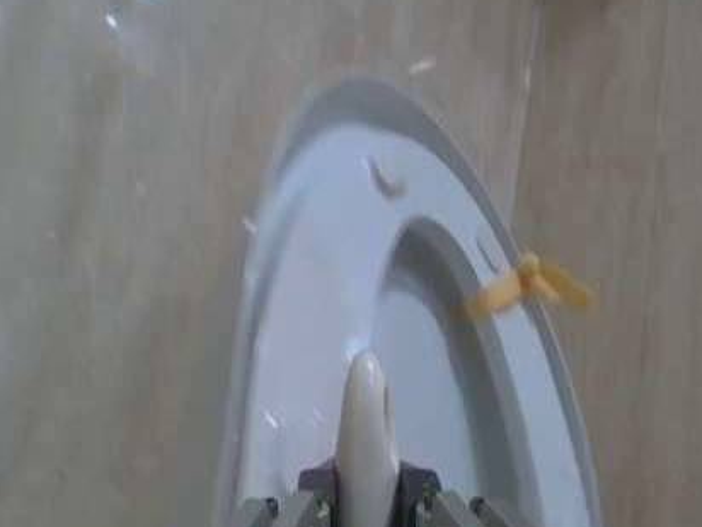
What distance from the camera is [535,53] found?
1.102 meters

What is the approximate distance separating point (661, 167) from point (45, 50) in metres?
0.827

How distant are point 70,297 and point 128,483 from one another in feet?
0.495

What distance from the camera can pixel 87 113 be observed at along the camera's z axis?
0.523m

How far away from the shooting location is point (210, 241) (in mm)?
590

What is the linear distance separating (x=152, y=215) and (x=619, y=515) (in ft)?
2.152

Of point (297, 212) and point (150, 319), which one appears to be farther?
point (150, 319)

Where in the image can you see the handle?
(367, 416)

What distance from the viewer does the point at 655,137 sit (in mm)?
877

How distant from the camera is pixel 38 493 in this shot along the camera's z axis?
1.644 ft

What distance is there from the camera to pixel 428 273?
467 millimetres

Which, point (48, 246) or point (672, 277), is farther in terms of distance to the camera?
point (672, 277)

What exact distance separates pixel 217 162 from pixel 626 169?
2.149ft

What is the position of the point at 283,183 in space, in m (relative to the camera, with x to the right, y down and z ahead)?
(-0.044, -0.038, 0.354)

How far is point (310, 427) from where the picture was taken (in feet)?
0.979

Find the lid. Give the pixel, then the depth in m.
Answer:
(307, 254), 0.343 m

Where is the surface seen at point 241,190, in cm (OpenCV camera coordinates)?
(-12.2, -5.9, 61.0)

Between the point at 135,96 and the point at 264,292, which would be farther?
the point at 135,96

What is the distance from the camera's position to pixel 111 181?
1.763ft
